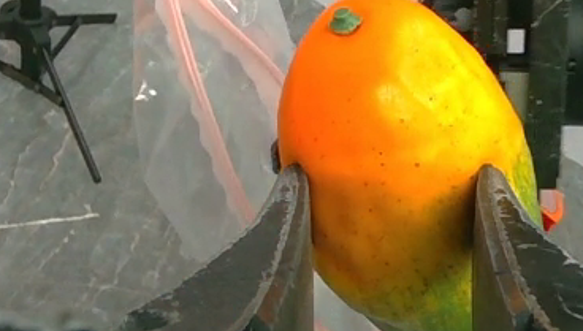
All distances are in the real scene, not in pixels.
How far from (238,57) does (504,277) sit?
0.165 meters

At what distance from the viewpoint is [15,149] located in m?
0.531

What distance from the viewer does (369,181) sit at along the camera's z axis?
0.431 ft

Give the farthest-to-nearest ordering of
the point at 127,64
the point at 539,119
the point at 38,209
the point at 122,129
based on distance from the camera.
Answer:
1. the point at 127,64
2. the point at 122,129
3. the point at 38,209
4. the point at 539,119

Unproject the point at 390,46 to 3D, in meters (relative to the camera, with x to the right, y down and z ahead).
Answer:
(0.020, -0.023, 0.133)

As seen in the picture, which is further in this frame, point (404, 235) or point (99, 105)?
point (99, 105)

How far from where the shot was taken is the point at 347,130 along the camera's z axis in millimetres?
133

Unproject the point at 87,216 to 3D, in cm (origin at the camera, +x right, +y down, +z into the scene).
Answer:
(-13.7, 3.3, 50.8)

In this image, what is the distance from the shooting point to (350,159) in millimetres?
133

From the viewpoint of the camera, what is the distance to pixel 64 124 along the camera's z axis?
556mm

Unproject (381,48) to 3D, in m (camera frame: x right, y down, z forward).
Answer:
(0.018, -0.023, 0.133)

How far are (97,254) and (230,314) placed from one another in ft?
1.412

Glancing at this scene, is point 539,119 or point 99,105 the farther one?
point 99,105

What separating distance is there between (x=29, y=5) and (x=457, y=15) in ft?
1.268

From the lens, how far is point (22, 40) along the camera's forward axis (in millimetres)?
523

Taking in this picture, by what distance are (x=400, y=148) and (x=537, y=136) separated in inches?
3.21

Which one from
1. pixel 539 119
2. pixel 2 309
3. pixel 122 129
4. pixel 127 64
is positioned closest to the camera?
pixel 539 119

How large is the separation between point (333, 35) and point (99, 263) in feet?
1.254

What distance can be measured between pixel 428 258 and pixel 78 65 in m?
0.516

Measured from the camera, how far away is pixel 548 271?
8.7 cm

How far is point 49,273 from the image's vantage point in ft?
1.563

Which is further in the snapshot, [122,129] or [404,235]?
[122,129]

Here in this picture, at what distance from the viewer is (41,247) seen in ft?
1.594
